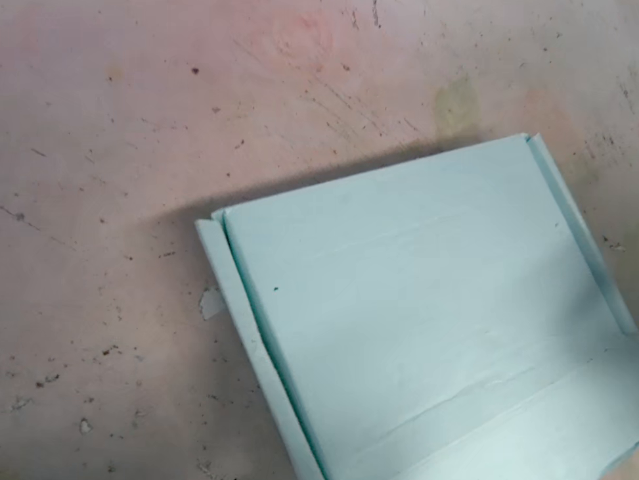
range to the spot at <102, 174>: 21.1 centimetres
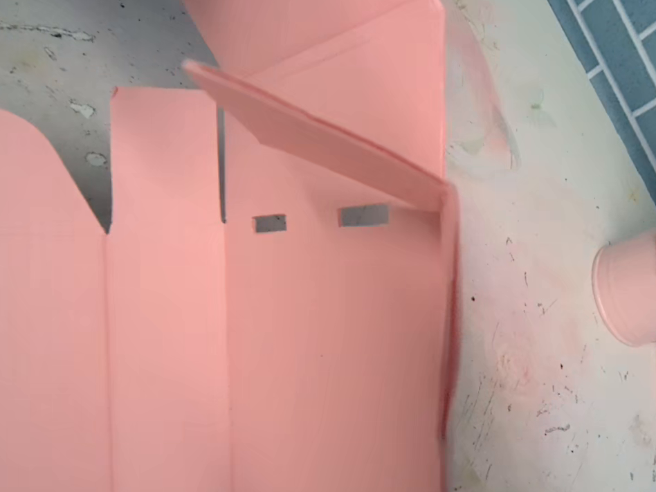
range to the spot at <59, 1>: 26.9 centimetres
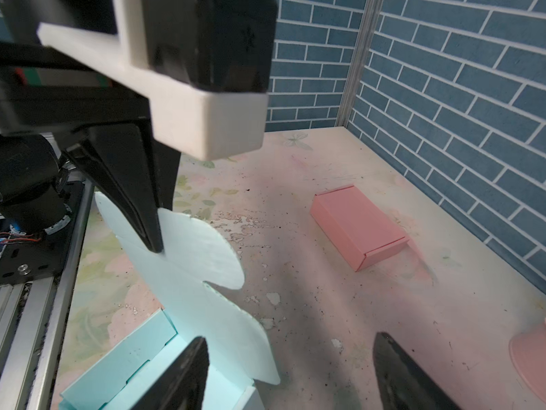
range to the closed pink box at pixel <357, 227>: 39.5 centimetres
